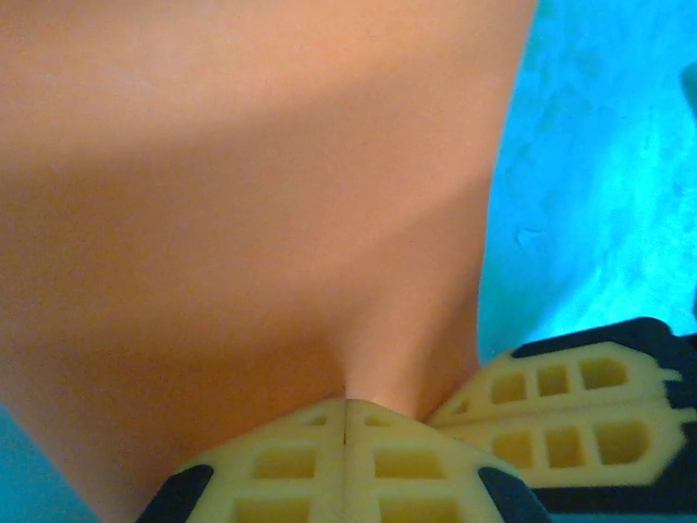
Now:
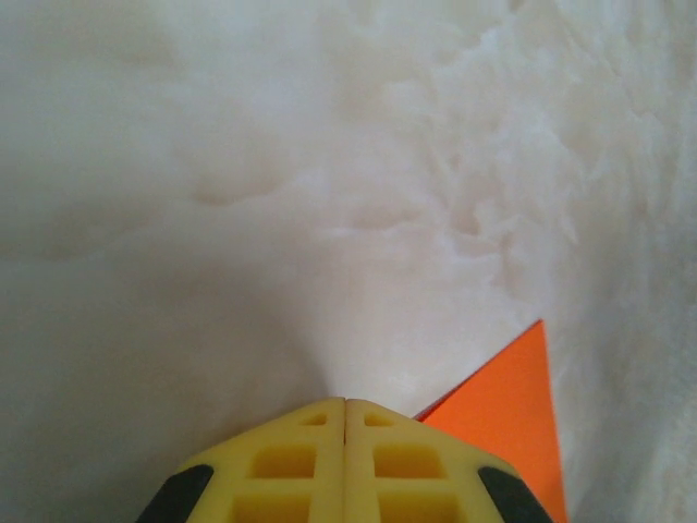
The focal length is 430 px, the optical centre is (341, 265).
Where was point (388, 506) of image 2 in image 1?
on the gripper
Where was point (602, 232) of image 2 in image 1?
out of view
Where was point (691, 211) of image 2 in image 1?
out of view
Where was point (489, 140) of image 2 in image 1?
out of view
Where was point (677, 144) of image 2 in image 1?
out of view
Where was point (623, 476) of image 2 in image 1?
[540, 188]
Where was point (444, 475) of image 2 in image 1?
on the gripper
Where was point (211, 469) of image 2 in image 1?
on the gripper
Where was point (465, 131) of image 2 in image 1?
out of view
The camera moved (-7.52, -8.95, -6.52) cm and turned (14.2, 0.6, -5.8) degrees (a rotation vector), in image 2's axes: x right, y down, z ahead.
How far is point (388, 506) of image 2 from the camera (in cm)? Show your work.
Match in image 1: it moves with the camera, so can't triangulate
Estimated depth ≈ 5.9 cm
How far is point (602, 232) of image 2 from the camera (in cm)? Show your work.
Match in image 1: out of view, so can't triangulate
Estimated depth ≈ 18.8 cm
